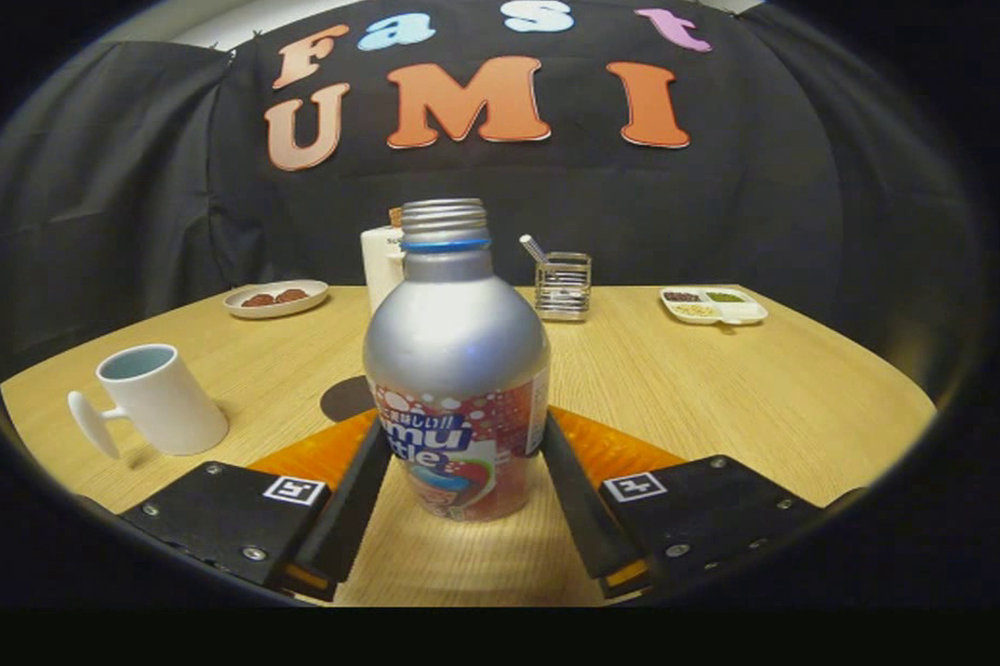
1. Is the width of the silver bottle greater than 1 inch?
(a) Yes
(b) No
a
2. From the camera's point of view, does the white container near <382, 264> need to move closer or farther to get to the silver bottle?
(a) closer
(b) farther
a
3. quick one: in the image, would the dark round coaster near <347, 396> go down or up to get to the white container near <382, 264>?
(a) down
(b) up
b
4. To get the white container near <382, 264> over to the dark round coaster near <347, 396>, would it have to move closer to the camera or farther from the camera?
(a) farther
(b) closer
b
